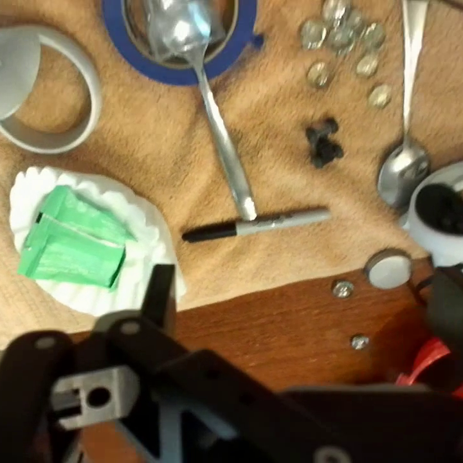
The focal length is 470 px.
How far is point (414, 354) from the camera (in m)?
0.518
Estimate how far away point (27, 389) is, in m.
0.093
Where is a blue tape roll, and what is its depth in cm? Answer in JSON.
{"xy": [172, 76], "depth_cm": 35.3}
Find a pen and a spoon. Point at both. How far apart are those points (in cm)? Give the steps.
Pen: pixel (243, 227), depth ≈ 42.9 cm
Spoon: pixel (406, 166), depth ≈ 40.0 cm
Difference in the image plane ≈ 14.5 cm
Depth difference = 42.9 - 40.0 = 2.9 cm
Total distance = √(difference in the image plane² + depth difference²) = √(14.5² + 2.9²) = 14.8 cm
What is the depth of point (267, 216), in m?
0.431
